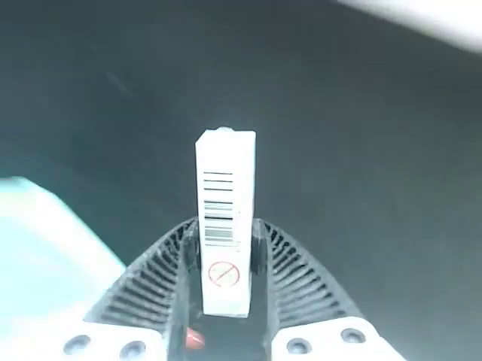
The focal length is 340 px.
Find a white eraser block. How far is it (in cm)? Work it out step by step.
Position in the image: (226, 188)
Opposite edges: (198, 222), (250, 223)
Size in pixels = sqrt((250 - 198)**2 + (223 - 222)**2) = 52 px
Physical size ~ 1.8 cm
Distance = focal length * physical size / size in pixels = 340 * 1.8 / 52 = 11.8 cm
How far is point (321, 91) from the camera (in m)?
0.382
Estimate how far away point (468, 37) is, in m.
0.384
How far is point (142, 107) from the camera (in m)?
0.367
